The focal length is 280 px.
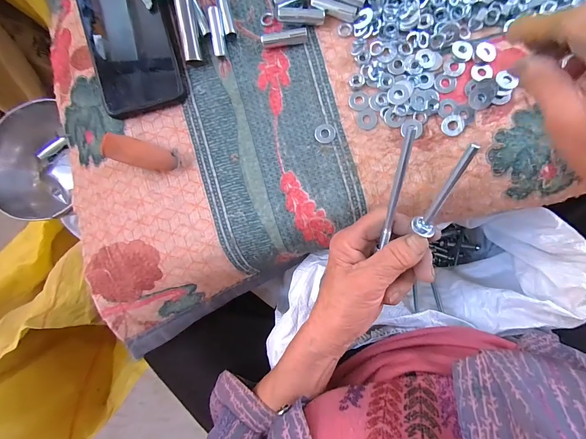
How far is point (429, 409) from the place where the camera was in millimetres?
224

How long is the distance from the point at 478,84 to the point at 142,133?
0.313 m

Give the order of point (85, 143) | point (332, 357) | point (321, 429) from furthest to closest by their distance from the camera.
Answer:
point (85, 143)
point (332, 357)
point (321, 429)

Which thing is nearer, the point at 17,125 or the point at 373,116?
the point at 373,116

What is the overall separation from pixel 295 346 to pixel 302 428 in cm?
6.0

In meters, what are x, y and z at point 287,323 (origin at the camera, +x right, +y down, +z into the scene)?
(-0.006, 0.113, 0.306)

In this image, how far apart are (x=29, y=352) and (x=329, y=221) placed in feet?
1.892

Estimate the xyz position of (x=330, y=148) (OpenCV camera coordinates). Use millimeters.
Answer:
(35, -66, 264)

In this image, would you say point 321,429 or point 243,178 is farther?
point 243,178

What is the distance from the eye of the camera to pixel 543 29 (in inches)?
7.17

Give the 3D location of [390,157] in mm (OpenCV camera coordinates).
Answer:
(88, -56, 256)

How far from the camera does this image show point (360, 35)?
0.861 ft

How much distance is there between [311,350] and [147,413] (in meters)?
0.780

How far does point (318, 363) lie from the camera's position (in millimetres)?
250

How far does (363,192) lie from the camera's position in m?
0.257

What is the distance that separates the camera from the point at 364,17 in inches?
10.14

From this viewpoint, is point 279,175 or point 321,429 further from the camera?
point 279,175

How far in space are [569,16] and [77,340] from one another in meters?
0.780

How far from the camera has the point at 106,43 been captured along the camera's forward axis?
10.19 inches

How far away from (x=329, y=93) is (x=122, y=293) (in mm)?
283

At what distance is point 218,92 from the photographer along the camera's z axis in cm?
27.0

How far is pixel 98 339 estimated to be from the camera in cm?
57.4

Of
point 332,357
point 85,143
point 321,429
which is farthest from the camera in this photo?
point 85,143
